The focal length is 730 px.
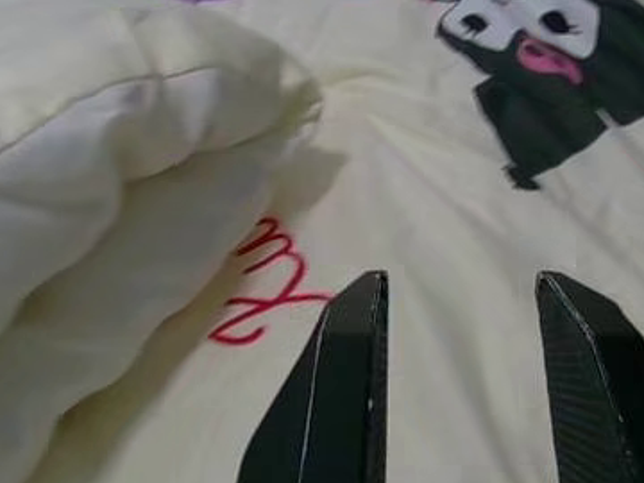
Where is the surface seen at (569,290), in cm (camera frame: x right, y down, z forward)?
(3.5, 0.7, 10.0)

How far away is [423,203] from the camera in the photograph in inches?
12.33

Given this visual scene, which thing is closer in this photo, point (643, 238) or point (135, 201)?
point (135, 201)

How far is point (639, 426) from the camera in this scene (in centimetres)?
7.4

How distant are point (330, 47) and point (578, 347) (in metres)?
0.364

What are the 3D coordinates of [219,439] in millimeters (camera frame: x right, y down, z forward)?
(-32, 62, 238)

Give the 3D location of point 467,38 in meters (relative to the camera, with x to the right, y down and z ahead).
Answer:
(0.085, -0.119, 0.414)

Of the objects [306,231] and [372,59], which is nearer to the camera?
[306,231]

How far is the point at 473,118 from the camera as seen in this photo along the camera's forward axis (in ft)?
1.171

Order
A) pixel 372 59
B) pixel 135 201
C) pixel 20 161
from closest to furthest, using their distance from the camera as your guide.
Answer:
pixel 20 161
pixel 135 201
pixel 372 59

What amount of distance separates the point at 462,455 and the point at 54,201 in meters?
0.139

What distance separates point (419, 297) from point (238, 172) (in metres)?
0.082

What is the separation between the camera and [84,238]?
0.699 ft

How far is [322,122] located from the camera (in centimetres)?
37.4

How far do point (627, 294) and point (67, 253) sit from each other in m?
0.198

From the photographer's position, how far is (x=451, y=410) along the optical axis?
23.6 centimetres

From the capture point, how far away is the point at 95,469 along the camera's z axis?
0.238 metres

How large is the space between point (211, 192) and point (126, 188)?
0.137 ft

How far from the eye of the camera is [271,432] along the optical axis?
79 millimetres

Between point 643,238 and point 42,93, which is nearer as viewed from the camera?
point 42,93

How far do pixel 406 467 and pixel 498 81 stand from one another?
0.752ft

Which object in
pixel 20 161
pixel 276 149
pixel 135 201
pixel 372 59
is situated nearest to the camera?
pixel 20 161

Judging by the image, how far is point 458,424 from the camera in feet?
0.763
